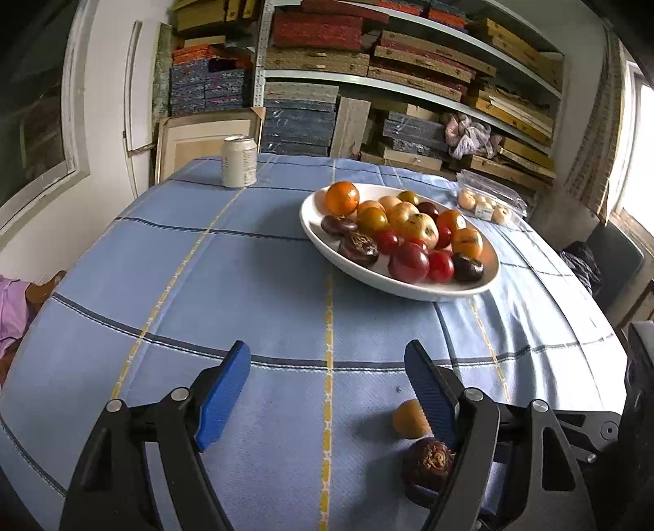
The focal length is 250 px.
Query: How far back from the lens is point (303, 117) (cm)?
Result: It's roughly 114.4 cm from the lens.
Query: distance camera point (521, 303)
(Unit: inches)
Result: About 10.2 in from the camera.
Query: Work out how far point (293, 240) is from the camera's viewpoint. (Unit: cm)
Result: 29.4 cm from the camera.
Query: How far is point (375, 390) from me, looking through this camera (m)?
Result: Close to 0.164 m.
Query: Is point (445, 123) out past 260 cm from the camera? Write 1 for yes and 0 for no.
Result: 0
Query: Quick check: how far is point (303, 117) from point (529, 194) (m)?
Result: roughly 1.501 m
